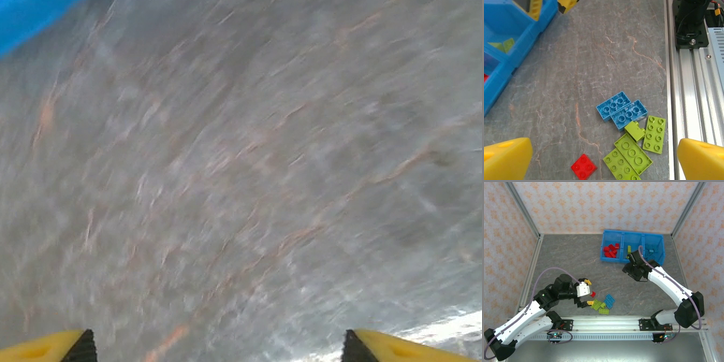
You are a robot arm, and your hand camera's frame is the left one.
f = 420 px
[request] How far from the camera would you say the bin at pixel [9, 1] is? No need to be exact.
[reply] 21 cm.
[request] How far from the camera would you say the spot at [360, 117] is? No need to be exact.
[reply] 21 cm.
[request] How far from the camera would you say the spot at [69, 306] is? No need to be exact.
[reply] 29 cm.
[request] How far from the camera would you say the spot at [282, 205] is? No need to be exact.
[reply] 23 cm.
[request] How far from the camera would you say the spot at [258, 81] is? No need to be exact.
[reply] 23 cm.
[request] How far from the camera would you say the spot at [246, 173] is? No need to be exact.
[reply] 24 cm.
